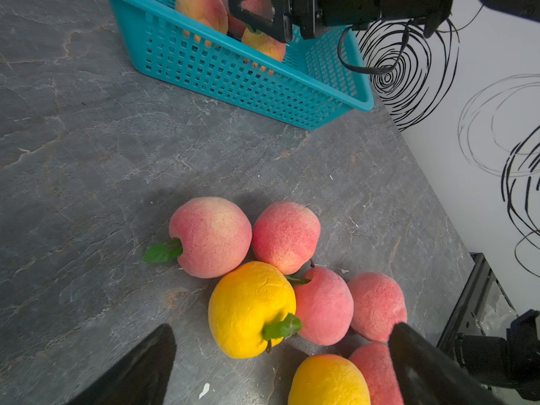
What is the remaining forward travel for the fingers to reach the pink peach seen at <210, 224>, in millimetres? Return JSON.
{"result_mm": 102}
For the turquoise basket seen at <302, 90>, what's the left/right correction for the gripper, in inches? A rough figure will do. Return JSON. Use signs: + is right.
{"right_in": 1}
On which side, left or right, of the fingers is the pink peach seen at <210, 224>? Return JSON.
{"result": "left"}
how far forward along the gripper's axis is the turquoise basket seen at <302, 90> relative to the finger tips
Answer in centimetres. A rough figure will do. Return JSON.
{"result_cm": 27}
